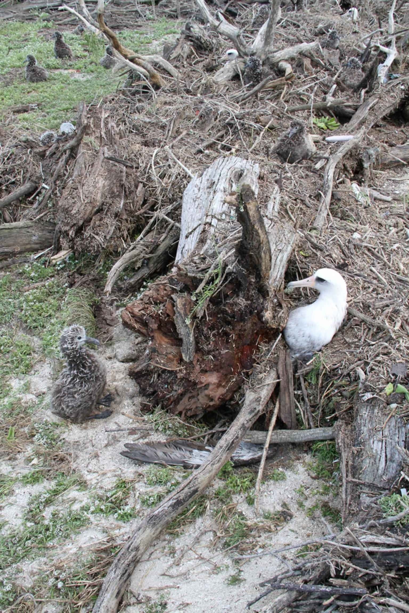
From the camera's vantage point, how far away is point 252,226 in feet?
11.7

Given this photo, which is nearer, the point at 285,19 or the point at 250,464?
the point at 250,464

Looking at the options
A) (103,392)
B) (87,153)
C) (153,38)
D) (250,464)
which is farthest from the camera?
(153,38)

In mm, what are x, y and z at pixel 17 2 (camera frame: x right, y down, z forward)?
(-6017, -9772, 15453)

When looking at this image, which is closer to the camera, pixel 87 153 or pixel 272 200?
pixel 272 200

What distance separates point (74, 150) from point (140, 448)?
438 centimetres

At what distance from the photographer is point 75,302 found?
5.45 m

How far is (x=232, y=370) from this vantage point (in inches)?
162

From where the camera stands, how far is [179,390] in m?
4.09

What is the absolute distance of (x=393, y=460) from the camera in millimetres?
3162

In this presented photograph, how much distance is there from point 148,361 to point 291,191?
121 inches

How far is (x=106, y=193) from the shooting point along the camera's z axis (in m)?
5.90

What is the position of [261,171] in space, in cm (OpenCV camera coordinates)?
(73, -173, 619)

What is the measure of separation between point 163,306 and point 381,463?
2.06 meters

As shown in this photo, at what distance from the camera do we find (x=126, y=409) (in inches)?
175

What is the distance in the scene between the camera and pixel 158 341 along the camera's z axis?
414 cm

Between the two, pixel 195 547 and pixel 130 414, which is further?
pixel 130 414

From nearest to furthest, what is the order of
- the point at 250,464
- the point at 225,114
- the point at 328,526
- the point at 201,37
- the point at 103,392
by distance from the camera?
the point at 328,526, the point at 250,464, the point at 103,392, the point at 225,114, the point at 201,37

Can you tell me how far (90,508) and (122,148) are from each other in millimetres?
4670

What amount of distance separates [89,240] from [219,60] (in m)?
5.92

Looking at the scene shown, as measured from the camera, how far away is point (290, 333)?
4.19m

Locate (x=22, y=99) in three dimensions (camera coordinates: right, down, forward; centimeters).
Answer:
(-361, -410, 955)

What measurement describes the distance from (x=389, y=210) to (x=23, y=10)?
14.2m
